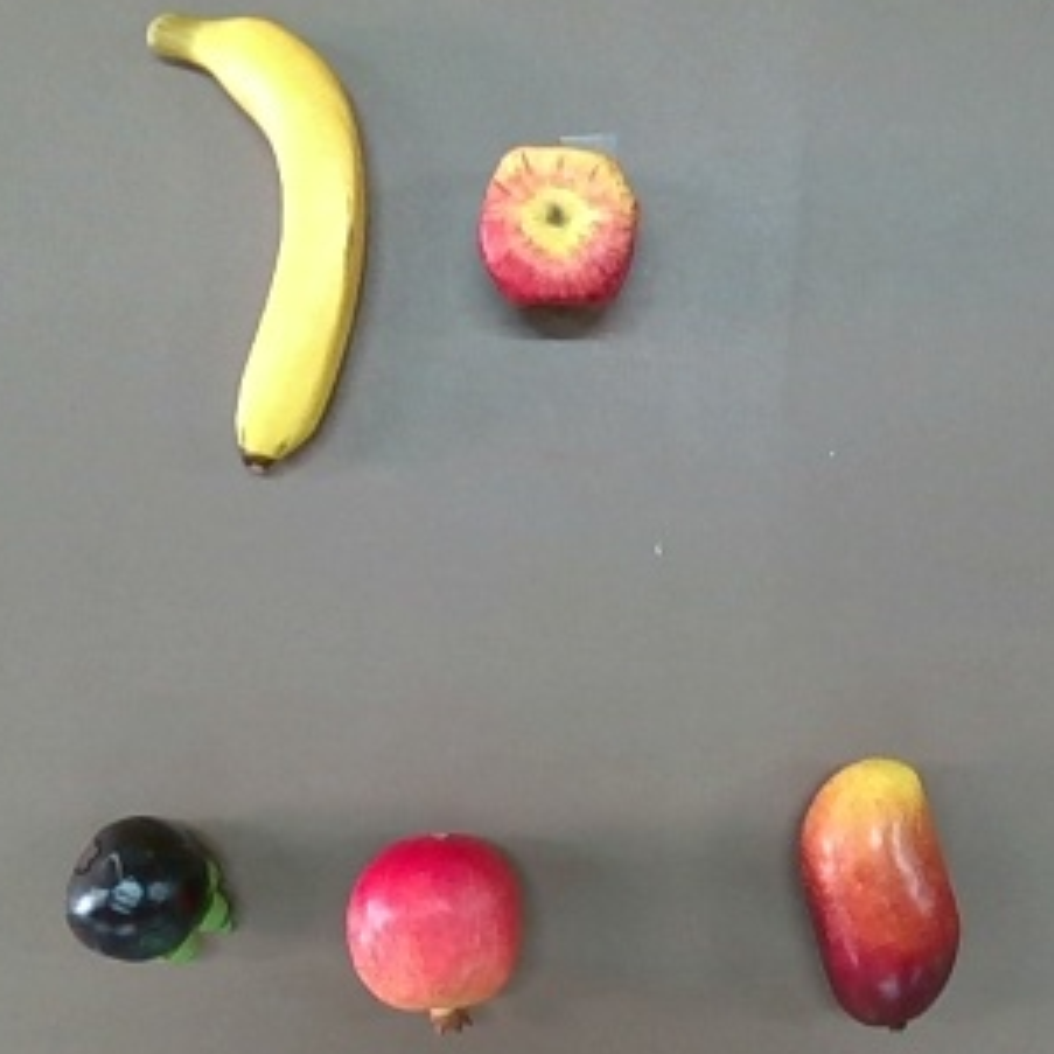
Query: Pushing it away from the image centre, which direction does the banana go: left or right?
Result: Left.
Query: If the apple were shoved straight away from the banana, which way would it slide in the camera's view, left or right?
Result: Right.
